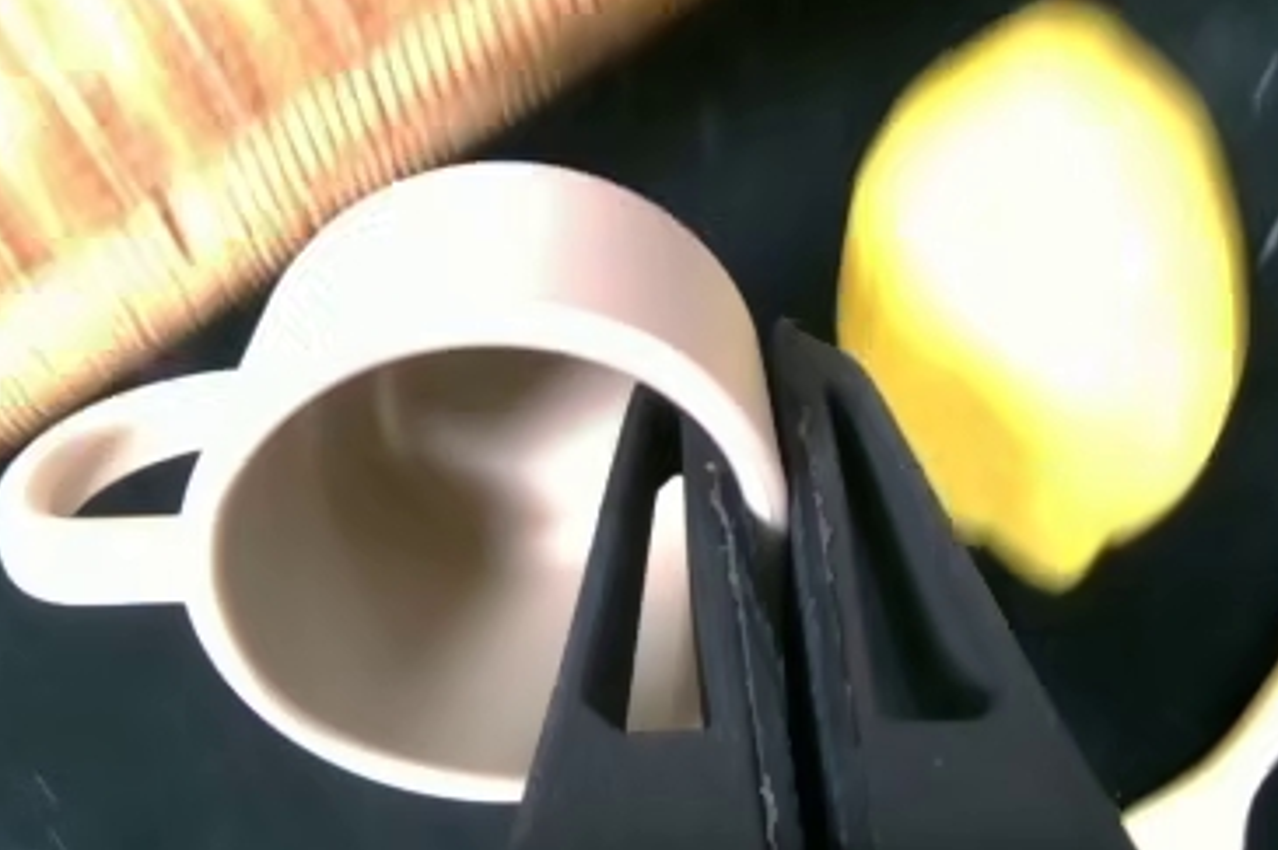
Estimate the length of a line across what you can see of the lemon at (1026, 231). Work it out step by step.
Physical span: about 7.6 cm
Opposite edges: (928, 75), (1187, 487)
Apparent span = sqrt((1187 - 928)^2 + (487 - 75)^2) = 487 px
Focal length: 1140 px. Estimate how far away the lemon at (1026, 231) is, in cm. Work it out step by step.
Distance = focal length * physical span / apparent span = 1140 * 7.6 / 487 = 17.8 cm
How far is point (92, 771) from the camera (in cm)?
26.4
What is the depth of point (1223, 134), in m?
0.209
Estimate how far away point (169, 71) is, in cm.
21.7
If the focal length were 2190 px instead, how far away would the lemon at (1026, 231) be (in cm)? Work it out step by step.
Distance = focal length * physical span / apparent span = 2190 * 7.6 / 487 = 34.2 cm
